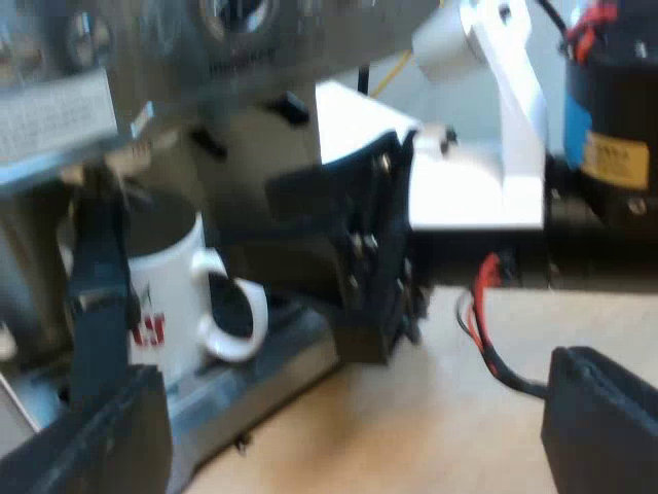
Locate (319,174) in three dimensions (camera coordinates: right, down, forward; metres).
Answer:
(-0.009, -0.042, 0.296)

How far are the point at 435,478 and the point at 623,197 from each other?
263 mm

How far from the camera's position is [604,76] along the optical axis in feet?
0.629

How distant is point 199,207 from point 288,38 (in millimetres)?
181

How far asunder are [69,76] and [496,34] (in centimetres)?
16.1

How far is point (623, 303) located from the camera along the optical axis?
0.563 metres

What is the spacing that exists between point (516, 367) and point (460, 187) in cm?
29.4

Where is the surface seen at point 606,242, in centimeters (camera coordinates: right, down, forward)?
(9.8, -0.7, 22.9)

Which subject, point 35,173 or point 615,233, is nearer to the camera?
point 615,233

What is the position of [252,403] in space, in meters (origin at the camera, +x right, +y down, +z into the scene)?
(-0.055, 0.092, 0.407)

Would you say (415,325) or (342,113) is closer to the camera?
(415,325)

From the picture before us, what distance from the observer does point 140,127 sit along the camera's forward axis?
10.88 inches

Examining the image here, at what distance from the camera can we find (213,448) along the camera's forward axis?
397 millimetres

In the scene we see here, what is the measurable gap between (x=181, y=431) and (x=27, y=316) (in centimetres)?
12.3

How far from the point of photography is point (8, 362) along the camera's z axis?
0.398 meters

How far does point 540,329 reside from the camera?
0.530m

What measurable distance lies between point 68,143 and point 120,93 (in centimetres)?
3.0

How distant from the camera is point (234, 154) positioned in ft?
1.517

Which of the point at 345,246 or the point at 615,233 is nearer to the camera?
the point at 615,233

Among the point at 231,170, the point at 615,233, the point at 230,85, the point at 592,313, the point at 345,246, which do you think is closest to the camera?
the point at 615,233

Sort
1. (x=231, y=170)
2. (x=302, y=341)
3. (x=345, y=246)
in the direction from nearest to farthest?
(x=345, y=246), (x=302, y=341), (x=231, y=170)

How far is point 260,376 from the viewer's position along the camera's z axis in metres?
0.407

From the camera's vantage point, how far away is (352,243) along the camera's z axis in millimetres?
251
